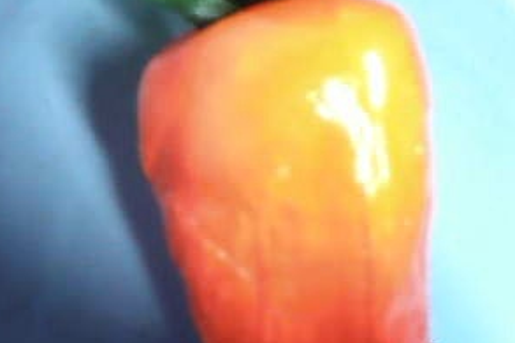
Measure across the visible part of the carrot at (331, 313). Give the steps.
Real size ~ 3.0 cm
Edges: (196, 318), (428, 310)
Size in the image = sqrt((428 - 196)**2 + (318 - 310)**2) = 232 px
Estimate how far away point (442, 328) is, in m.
0.173
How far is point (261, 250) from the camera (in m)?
0.094
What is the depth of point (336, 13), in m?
0.094
